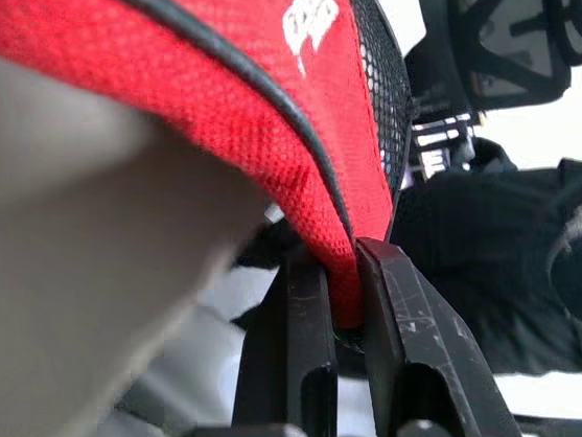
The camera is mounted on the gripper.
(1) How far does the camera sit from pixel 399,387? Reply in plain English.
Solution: The estimated depth of pixel 399,387 from the camera is 6.2 centimeters.
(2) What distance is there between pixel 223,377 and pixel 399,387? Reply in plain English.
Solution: distance from pixel 223,377 to pixel 399,387 is roughly 27.0 centimeters
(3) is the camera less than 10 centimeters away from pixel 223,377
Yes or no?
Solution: no
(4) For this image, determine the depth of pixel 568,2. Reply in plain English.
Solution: Pixel 568,2 has a depth from the camera of 87.9 centimeters.
